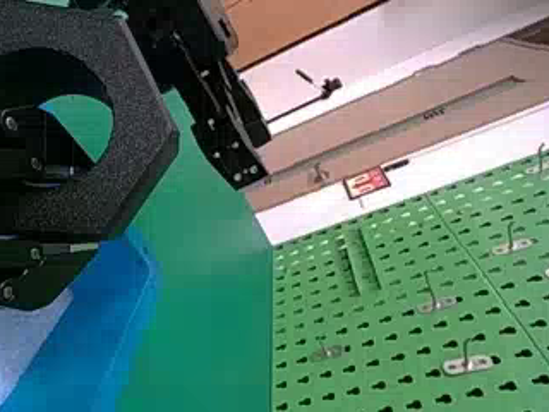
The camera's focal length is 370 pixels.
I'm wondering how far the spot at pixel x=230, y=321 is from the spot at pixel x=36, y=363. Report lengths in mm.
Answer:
It's about 464 mm.
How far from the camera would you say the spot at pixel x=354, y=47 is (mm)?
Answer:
It's 2694 mm away.
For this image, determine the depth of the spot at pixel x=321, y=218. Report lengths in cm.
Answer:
The spot at pixel x=321, y=218 sits about 145.6 cm away.
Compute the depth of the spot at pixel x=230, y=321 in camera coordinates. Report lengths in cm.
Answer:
I'd say 73.4 cm.
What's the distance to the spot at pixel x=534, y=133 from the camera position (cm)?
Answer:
Maybe 134.3 cm.
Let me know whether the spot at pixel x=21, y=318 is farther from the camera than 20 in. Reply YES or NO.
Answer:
NO
